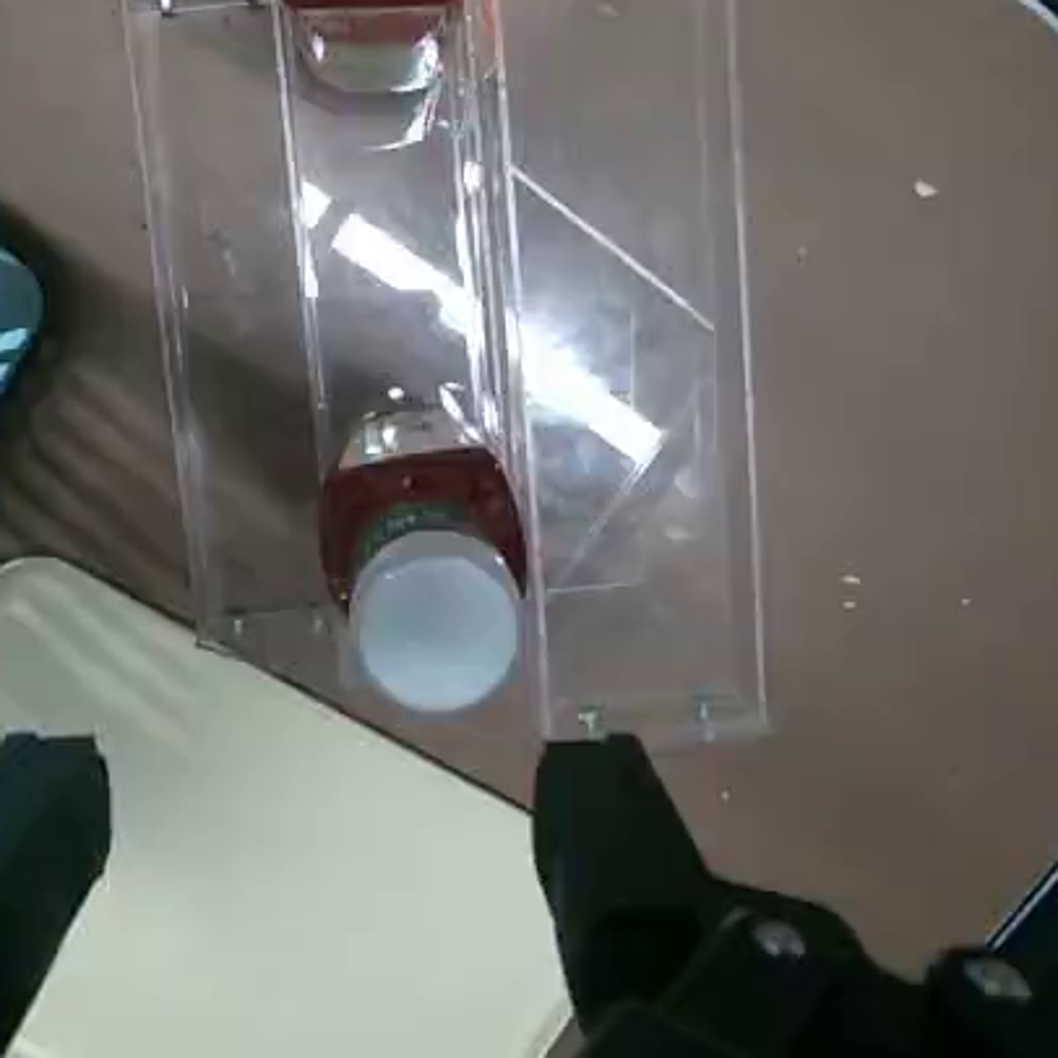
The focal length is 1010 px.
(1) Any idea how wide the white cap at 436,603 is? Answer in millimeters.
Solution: 37 millimeters
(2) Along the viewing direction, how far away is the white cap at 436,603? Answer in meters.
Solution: 0.229 meters
